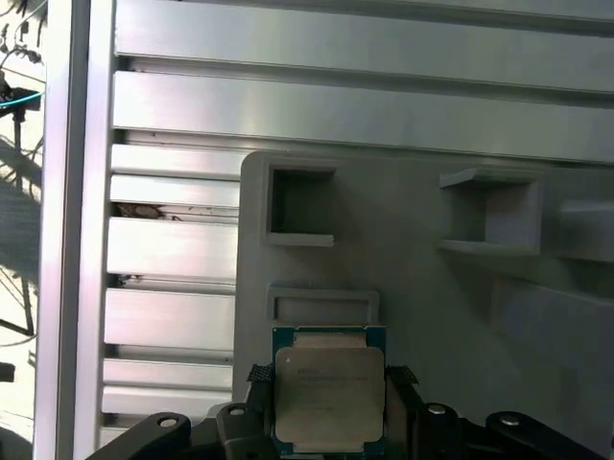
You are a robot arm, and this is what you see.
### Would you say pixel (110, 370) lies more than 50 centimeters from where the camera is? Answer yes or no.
No.

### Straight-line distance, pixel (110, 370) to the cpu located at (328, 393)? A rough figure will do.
About 14 centimeters.

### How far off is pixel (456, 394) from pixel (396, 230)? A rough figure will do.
About 10 centimeters.

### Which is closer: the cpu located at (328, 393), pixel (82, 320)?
The cpu located at (328, 393).

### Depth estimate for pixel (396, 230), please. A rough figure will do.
About 21 centimeters.

